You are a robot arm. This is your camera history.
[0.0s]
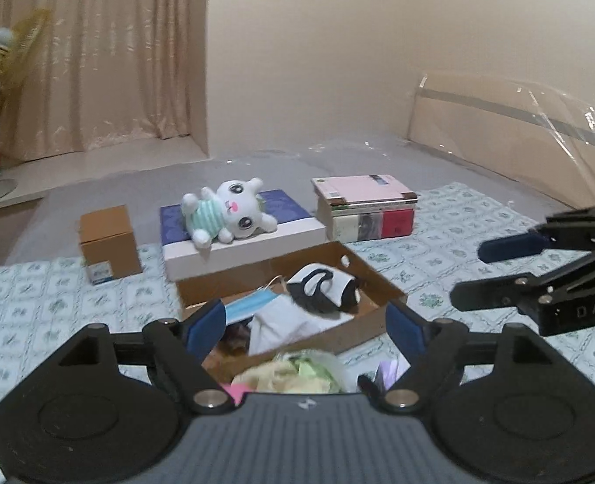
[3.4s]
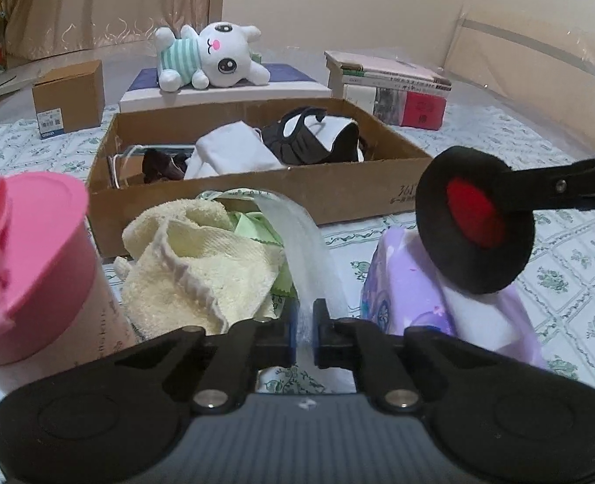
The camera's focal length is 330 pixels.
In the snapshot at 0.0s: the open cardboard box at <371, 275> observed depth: 58.8cm
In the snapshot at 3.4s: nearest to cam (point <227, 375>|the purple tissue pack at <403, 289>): point <227, 375>
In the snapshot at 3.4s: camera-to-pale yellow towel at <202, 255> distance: 22.4cm
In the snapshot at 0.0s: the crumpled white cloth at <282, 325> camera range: 46.3cm
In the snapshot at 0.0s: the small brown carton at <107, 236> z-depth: 58.4cm
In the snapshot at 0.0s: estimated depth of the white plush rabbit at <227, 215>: 64.6cm
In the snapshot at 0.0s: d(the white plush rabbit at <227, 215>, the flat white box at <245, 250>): 8.2cm
